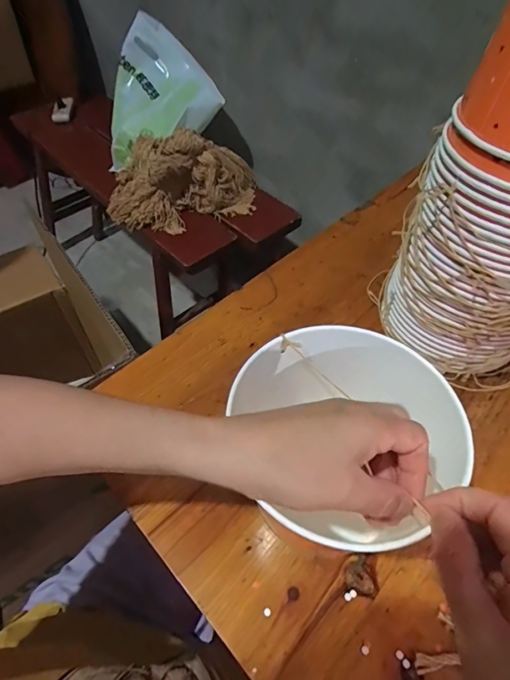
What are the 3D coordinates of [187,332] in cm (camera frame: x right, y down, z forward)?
(-8.4, -0.9, 48.4)

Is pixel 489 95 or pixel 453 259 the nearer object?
pixel 489 95

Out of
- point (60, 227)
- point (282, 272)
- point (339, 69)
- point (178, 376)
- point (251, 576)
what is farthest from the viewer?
point (60, 227)

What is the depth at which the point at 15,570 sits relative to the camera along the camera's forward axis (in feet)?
2.004

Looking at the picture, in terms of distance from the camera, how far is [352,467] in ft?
0.686

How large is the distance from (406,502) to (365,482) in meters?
0.041

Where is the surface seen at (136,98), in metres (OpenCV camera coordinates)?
(-0.303, -0.614, 0.985)

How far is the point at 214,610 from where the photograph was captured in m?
0.316

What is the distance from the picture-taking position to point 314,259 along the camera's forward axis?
1.853 feet

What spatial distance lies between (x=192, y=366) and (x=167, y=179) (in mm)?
573

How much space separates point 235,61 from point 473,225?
101.4 centimetres

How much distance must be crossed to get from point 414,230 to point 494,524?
0.283 m

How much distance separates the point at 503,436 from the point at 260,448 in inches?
12.84

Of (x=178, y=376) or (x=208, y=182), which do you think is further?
(x=208, y=182)

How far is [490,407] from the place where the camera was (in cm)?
42.2

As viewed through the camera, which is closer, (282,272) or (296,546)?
(296,546)

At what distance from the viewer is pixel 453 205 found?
32.7cm

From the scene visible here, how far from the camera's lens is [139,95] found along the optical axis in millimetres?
989

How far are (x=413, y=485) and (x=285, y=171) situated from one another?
1038 mm

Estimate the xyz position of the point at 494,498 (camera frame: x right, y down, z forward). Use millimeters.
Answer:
(127, 84, 207)

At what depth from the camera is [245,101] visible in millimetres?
1093

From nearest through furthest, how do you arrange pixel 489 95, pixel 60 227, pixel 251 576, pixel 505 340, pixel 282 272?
pixel 489 95
pixel 251 576
pixel 505 340
pixel 282 272
pixel 60 227

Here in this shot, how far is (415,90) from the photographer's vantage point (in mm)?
812
